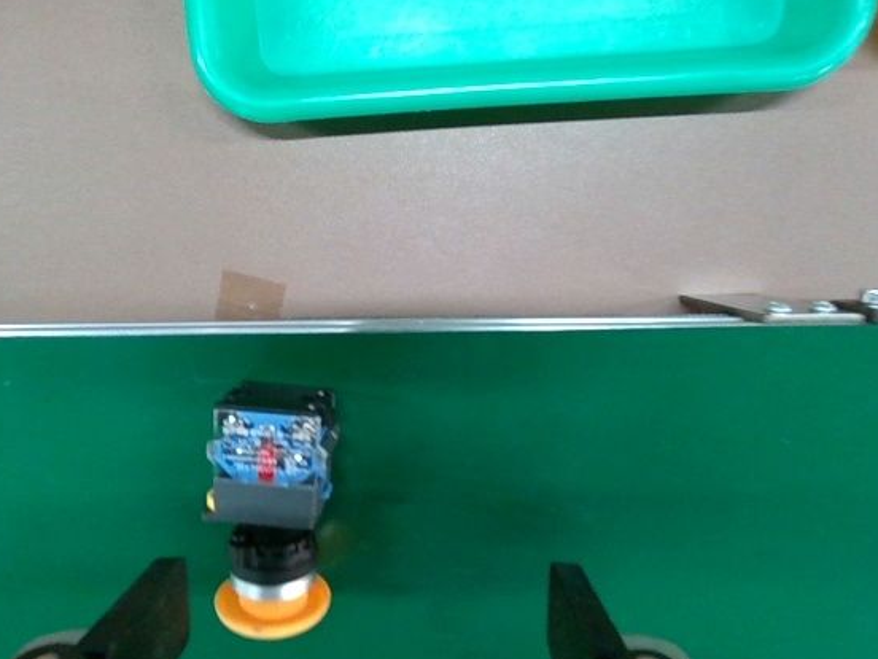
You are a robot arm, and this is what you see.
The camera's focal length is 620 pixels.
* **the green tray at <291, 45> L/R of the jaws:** Left
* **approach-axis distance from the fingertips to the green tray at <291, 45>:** 110 mm
